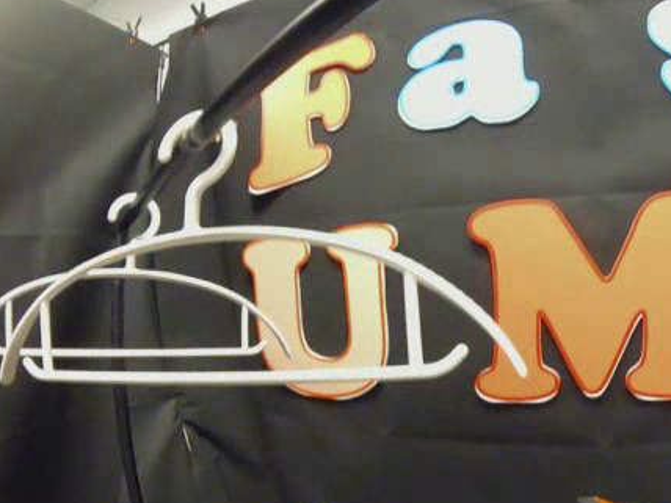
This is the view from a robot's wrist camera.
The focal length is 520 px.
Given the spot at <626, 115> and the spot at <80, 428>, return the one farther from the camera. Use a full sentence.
Of the spot at <626, 115> and the spot at <80, 428>, the one sitting further away is the spot at <80, 428>.

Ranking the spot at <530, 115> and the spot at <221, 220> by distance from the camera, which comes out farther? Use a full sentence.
Comparing how far the spot at <530, 115> and the spot at <221, 220> are from the camera, the farther is the spot at <221, 220>.

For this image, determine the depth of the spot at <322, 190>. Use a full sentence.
The picture puts the spot at <322, 190> at a depth of 813 mm.

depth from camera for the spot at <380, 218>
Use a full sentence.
The range from the camera to the spot at <380, 218> is 756 mm.

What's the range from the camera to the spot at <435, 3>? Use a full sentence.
Relative to the camera, the spot at <435, 3> sits at a depth of 772 mm.

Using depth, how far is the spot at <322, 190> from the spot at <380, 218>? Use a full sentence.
The estimated distance from the spot at <380, 218> to the spot at <322, 190> is 120 mm.

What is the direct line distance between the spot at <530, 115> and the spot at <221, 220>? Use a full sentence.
In the real scene, the spot at <530, 115> and the spot at <221, 220> are separated by 566 mm, point to point.

